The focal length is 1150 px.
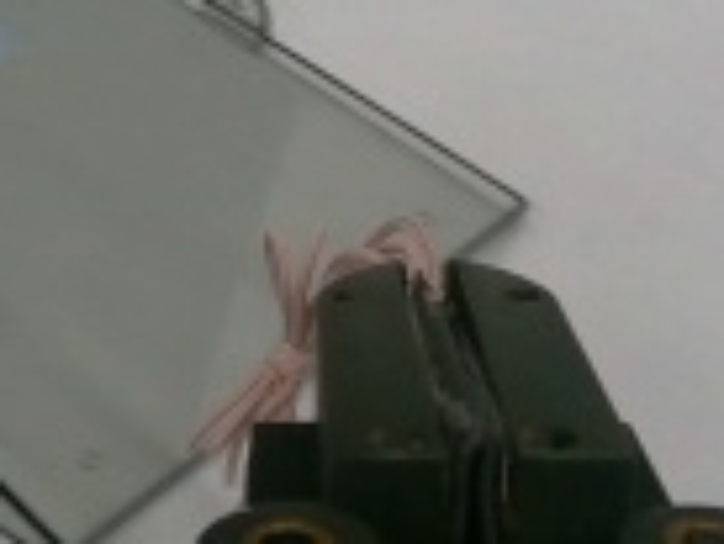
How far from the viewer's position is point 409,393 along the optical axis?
88 millimetres

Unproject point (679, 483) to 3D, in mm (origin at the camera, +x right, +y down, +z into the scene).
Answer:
(59, 40, 216)

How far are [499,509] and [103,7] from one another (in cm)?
24.6

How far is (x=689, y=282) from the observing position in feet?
0.782

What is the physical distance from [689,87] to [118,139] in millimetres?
133

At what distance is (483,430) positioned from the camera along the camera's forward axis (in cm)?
8.5

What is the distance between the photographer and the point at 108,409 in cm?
23.6

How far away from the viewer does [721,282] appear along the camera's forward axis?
237 millimetres

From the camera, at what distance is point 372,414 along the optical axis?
8.5 centimetres

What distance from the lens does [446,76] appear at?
0.274 meters

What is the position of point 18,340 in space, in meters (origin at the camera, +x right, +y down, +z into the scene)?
(-0.074, 0.015, 0.247)

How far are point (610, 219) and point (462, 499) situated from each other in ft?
0.576

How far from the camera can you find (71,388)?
23.9 cm

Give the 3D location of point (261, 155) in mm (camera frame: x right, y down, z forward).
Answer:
(-23, -27, 267)

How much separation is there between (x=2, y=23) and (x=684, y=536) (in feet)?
0.870

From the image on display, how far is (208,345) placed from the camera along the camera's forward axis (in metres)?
0.242

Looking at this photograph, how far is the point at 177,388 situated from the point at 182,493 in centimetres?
2.3
